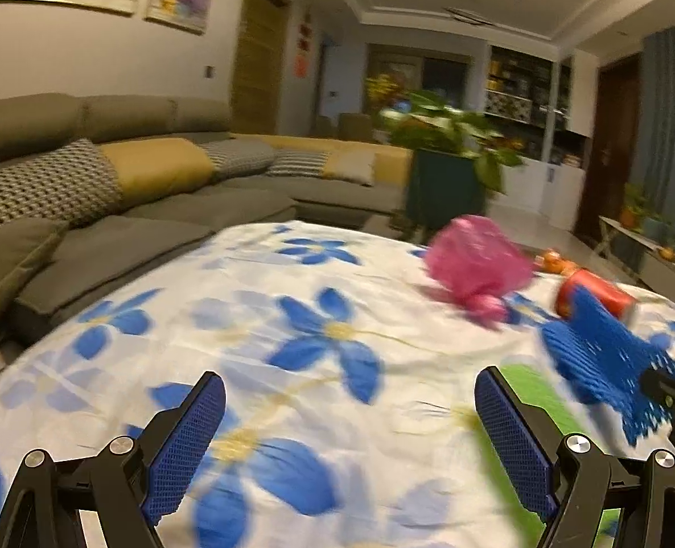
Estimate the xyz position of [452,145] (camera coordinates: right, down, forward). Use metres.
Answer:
(0.203, -0.232, 0.569)

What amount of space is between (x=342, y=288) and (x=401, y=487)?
0.585ft

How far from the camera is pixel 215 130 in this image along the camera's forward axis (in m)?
2.113

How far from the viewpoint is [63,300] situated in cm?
51.7

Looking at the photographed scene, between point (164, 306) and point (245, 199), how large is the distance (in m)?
1.243

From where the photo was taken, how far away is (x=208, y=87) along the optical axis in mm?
2171

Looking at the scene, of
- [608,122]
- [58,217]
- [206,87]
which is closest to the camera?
[58,217]

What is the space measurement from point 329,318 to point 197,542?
0.175m

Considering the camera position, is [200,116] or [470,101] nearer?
[200,116]

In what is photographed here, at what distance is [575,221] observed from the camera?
146.64 inches

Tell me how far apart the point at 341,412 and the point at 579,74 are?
16.272ft

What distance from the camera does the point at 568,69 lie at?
10.838 feet

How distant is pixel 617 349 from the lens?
186mm

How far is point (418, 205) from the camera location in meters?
0.662

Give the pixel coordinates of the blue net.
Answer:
(600, 359)

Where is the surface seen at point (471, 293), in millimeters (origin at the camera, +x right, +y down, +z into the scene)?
(126, 18, 309)

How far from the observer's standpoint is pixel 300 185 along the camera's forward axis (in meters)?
1.823

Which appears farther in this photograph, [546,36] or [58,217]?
[546,36]
